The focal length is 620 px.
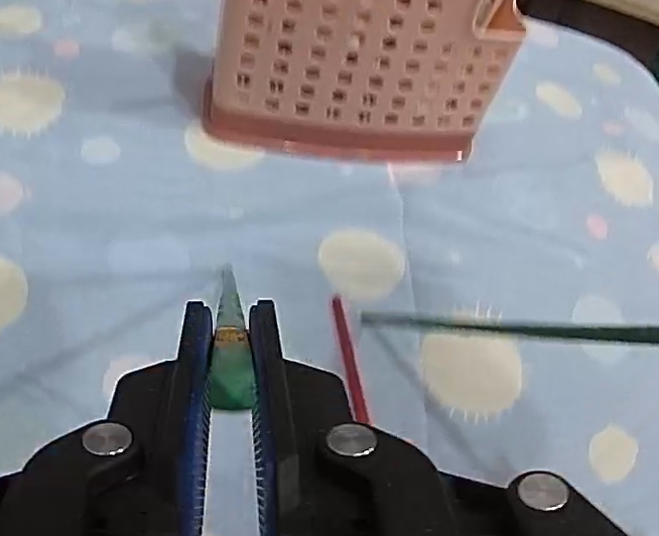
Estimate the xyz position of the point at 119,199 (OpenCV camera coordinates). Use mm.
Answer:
(-117, -37, 330)

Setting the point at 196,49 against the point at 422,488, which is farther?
the point at 196,49

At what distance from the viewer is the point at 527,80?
1.660 ft

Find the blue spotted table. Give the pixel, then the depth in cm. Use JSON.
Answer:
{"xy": [47, 230], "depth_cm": 30.6}

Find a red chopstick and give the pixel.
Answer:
(350, 361)

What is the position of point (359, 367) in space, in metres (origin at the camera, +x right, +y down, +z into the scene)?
(0.016, 0.051, 0.313)

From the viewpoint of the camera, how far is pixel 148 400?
0.305 ft

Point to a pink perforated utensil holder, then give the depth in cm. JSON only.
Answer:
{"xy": [350, 48], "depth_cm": 32.8}

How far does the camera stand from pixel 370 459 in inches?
3.22

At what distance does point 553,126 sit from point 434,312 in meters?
0.226

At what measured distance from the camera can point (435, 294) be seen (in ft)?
1.147

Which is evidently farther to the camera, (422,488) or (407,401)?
(407,401)

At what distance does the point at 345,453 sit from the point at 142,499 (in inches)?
1.08

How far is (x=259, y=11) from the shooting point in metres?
0.305

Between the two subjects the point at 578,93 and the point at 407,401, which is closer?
the point at 407,401

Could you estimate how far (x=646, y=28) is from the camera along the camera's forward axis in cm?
79.8

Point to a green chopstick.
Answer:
[231,361]

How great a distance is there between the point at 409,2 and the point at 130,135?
0.185 m

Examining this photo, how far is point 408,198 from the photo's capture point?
15.18 inches

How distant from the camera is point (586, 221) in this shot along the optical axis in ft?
1.374

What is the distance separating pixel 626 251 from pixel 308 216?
0.234m
